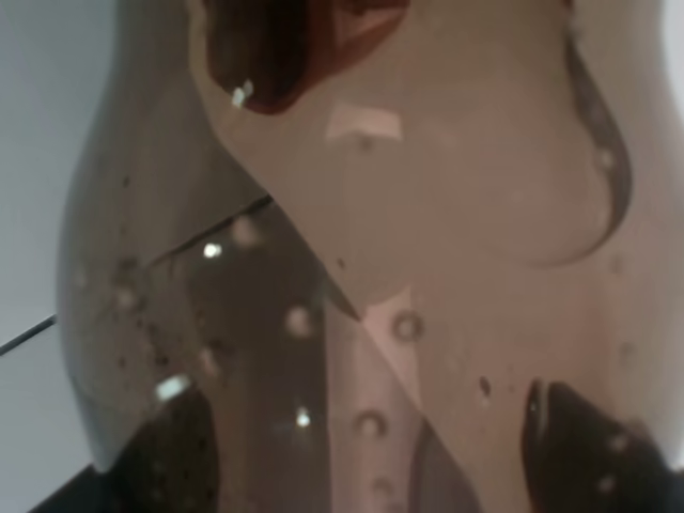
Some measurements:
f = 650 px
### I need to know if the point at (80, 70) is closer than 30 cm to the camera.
no

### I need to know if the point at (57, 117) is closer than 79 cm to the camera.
yes

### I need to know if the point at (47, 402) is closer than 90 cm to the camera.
yes

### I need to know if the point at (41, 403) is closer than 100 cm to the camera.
yes

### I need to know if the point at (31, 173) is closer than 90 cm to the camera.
yes

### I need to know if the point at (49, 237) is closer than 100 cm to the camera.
yes

